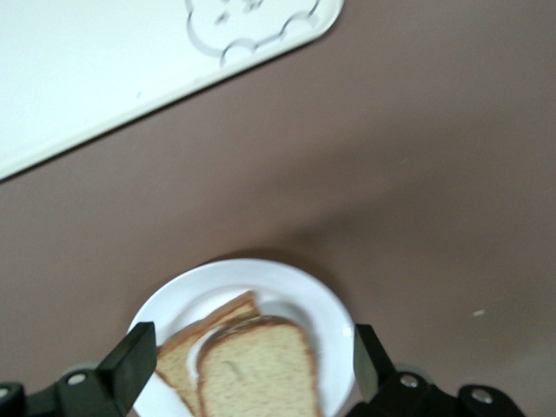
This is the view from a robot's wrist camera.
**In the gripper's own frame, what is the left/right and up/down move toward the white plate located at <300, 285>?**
Right by 3.1 centimetres / down by 2.9 centimetres

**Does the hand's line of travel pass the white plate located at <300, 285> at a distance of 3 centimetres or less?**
No

